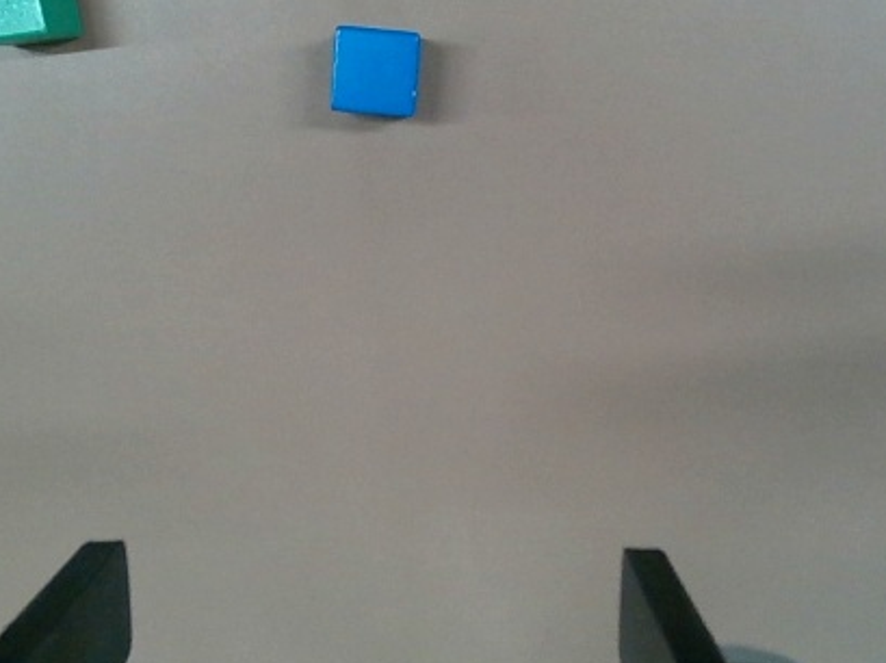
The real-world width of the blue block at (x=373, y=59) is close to 4.8 cm.
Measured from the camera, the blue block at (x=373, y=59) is 48.8 cm away.
